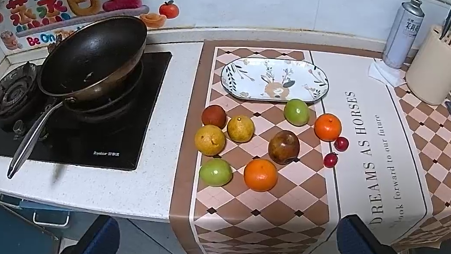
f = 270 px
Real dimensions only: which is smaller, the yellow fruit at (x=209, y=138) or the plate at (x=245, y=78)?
the yellow fruit

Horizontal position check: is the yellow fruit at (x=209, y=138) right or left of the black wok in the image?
right

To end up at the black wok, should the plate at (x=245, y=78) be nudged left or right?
left

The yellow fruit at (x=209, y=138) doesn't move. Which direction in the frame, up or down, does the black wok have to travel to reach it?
down

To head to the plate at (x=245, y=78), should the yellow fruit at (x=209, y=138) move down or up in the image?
up

